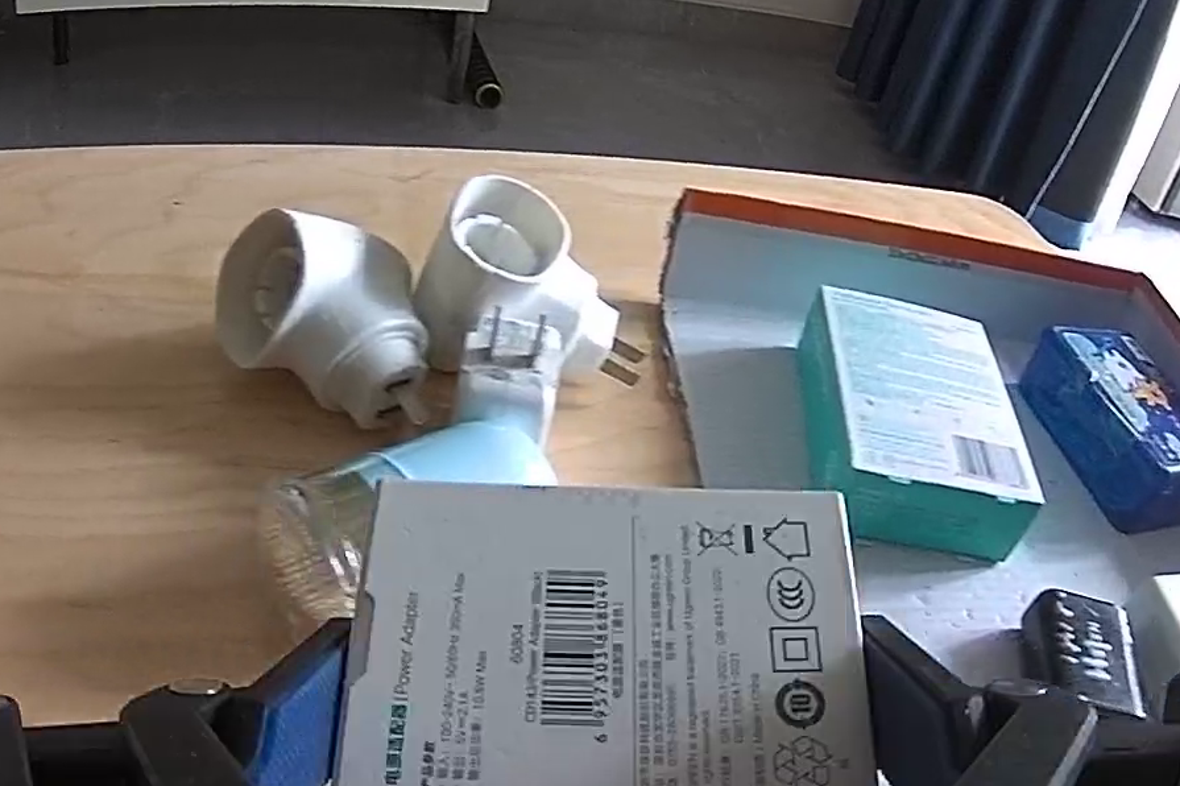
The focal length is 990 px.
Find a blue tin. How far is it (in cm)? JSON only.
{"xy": [1129, 422], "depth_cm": 32.2}
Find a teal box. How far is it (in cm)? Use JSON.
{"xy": [924, 422], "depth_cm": 29.8}
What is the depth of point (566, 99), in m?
1.355
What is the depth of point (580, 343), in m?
0.308
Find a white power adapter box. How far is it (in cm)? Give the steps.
Position in the image: (615, 660)
Opposite edges: (346, 673), (868, 688)
Size in pixels = √((868 − 346)² + (688 − 673)²) = 522 px
True size ≈ 6.7 cm
Distance from the camera = focal length × true size ÷ size in pixels = 990 × 6.7 ÷ 522 = 12.7 cm
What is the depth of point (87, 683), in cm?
21.1
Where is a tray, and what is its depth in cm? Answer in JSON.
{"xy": [746, 330], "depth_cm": 36.7}
